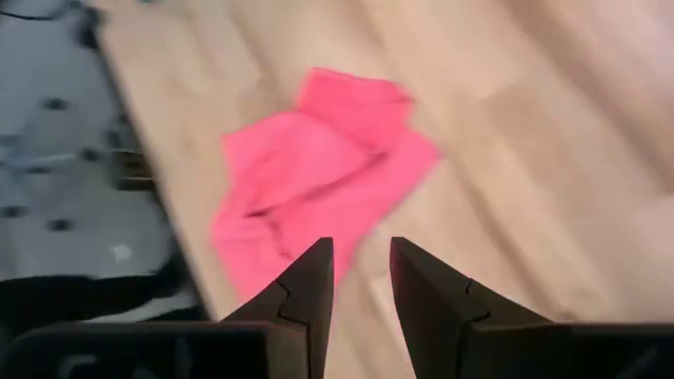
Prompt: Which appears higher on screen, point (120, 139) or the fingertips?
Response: point (120, 139)

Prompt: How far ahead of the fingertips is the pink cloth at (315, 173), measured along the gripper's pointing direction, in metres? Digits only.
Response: 0.250

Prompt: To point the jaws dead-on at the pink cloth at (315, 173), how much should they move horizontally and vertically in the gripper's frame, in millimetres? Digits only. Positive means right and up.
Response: (-32, -52)

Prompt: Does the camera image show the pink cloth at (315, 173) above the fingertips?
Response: yes

